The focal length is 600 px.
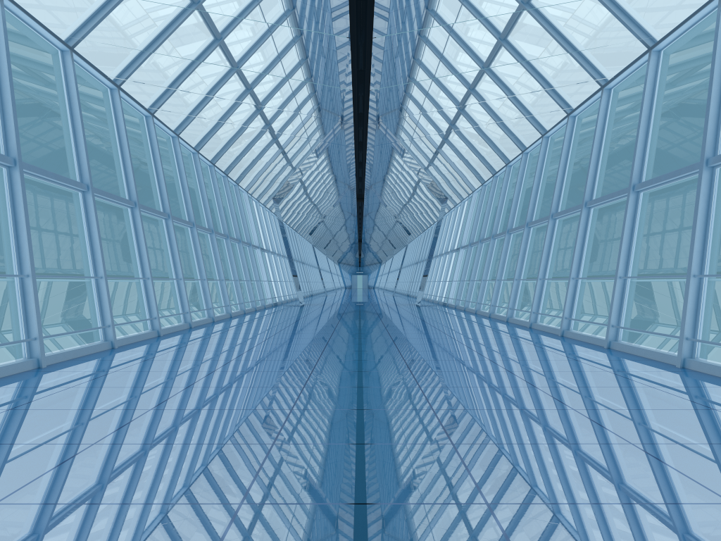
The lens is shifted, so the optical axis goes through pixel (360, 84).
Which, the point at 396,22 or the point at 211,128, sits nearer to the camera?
the point at 396,22

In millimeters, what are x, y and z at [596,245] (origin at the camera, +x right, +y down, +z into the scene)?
(10898, 7439, 27584)

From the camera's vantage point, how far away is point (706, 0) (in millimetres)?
7960

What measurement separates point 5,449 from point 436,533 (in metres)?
2.49

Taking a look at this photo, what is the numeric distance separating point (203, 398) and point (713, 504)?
358 centimetres

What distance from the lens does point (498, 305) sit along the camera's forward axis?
2693 cm

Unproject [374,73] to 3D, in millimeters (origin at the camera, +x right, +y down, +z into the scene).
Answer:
(187, -150, 8113)

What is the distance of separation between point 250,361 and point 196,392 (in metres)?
2.05

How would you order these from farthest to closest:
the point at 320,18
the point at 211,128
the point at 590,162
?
the point at 211,128, the point at 590,162, the point at 320,18

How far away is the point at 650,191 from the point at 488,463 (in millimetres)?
32735

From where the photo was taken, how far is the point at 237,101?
424 inches

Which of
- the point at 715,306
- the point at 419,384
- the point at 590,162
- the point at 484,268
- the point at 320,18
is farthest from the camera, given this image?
the point at 715,306

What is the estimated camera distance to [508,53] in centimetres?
843

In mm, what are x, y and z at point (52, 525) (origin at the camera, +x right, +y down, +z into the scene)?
(-1152, 1647, 2230)

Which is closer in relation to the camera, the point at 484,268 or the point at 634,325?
the point at 484,268

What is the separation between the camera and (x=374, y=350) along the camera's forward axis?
8.02 meters

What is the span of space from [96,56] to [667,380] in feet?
29.5

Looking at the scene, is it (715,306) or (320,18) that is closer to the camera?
(320,18)

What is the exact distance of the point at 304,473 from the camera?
283 centimetres

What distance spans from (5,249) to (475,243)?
1028 inches

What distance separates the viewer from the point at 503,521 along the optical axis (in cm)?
226

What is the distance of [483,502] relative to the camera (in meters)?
2.46

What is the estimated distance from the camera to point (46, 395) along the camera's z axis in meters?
4.80
